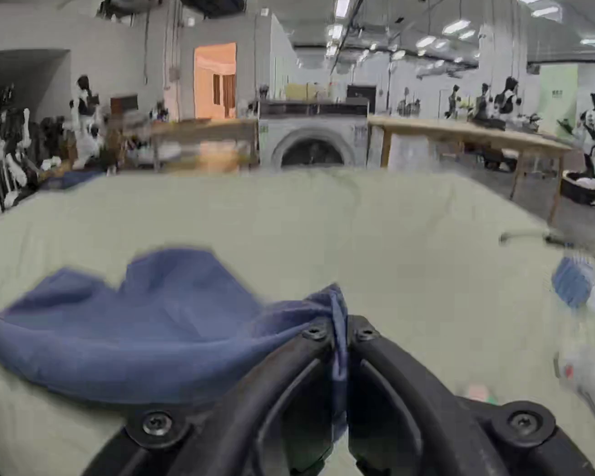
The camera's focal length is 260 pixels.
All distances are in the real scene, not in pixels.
the spot at (156, 143) / the spot at (394, 86) distance = 725 cm
front-most of the spot at (156, 143), the spot at (505, 256) = The spot at (505, 256)
closer to camera (the spot at (146, 165) vs the spot at (394, 86)) = The spot at (146, 165)
viewer distance to the spot at (541, 114) = 264 cm
dist the spot at (146, 165) to the spot at (391, 258) = 419 cm
the spot at (391, 258)-the spot at (334, 111) closer to camera = The spot at (391, 258)
